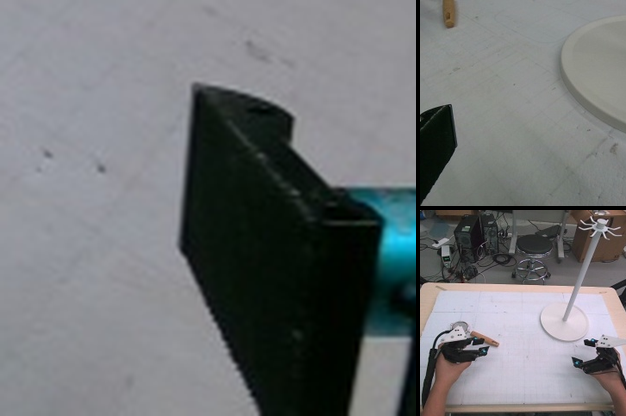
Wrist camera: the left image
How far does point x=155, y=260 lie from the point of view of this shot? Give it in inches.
roughly 7.8in
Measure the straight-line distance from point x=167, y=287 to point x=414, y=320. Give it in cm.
roughly 11.2cm
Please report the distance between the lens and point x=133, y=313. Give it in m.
roughly 0.188m
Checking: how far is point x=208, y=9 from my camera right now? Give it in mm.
roughly 271mm
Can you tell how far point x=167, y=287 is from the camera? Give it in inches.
roughly 7.7in
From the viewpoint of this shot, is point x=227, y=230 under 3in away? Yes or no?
no
